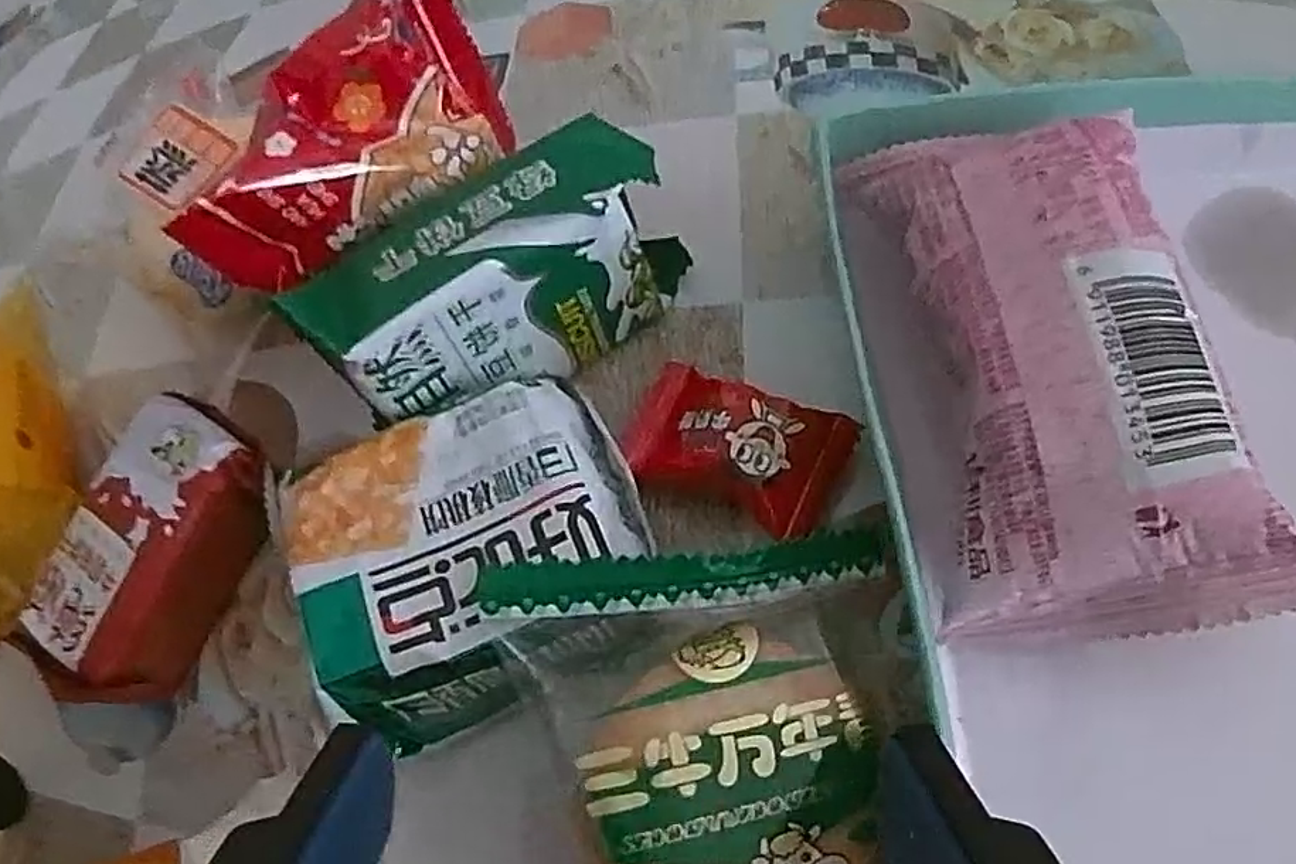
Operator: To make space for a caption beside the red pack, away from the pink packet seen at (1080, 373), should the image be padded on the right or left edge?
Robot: left
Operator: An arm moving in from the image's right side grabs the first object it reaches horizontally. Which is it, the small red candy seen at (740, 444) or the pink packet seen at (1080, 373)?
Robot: the pink packet
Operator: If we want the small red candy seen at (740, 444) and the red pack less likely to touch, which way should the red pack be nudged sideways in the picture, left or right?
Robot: left
